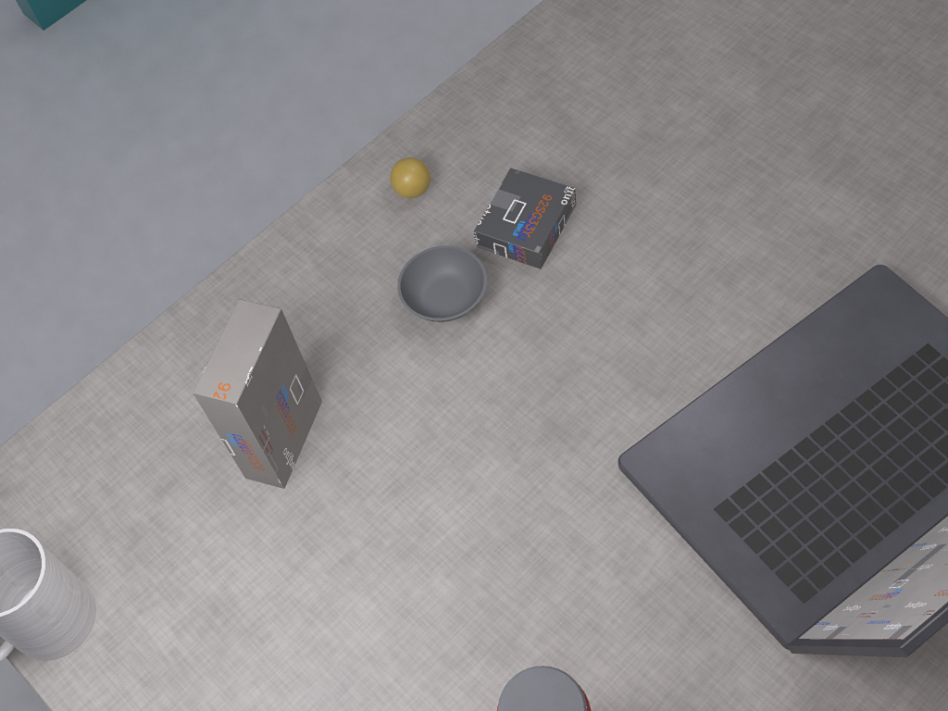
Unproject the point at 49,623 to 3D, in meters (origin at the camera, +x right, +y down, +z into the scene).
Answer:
(-0.358, 0.226, 1.062)

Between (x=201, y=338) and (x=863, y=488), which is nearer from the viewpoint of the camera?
(x=863, y=488)

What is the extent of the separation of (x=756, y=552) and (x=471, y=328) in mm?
354

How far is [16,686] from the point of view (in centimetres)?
183.0

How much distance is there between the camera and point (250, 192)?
88.93 inches

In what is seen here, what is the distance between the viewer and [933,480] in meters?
1.10

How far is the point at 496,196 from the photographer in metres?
1.29

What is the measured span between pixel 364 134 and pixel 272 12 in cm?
38.7

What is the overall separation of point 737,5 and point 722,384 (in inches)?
19.73

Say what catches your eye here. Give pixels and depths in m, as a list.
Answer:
- bowl (442,283): 1.269 m
- box (259,393): 1.072 m

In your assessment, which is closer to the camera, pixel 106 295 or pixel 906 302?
pixel 906 302

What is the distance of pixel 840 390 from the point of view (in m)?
1.15

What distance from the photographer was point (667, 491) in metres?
1.12

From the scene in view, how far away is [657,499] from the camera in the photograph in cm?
111.6

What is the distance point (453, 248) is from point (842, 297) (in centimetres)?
38.2

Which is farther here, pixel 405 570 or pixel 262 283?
pixel 262 283

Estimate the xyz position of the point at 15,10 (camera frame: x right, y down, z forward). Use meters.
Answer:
(-0.938, -0.705, 2.571)

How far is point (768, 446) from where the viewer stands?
1.13 m
